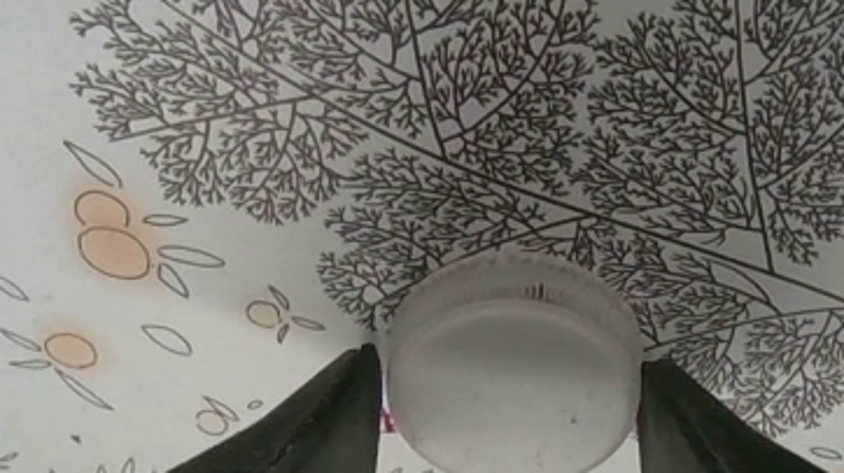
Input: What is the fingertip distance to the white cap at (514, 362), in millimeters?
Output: roughly 15 mm
